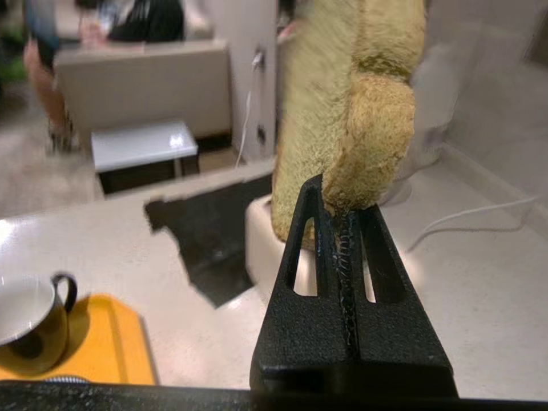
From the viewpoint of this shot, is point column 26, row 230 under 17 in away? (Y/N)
N

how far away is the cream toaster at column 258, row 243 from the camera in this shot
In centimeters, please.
47.5

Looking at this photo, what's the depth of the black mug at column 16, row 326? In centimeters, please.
40.7

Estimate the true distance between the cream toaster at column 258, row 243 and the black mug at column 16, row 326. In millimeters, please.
276

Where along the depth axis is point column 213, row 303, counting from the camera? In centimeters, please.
53.8

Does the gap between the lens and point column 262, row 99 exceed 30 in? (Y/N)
Y

